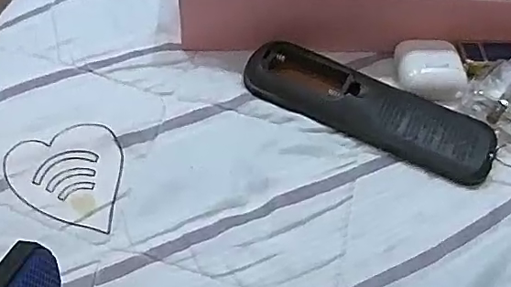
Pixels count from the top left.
Query: Between saying the black remote-shaped case at (370, 111) is on the photo's right and saying it is on the photo's left, which is accurate, the first or the second?
Result: the first
Query: Would cropping away the right half of this picture keep the part of the black remote-shaped case at (370, 111) in view?
Result: no
Query: Which way, left or right, is the wrong direction to pan the camera to centre the white earbud case at (429, 65)?
Result: left
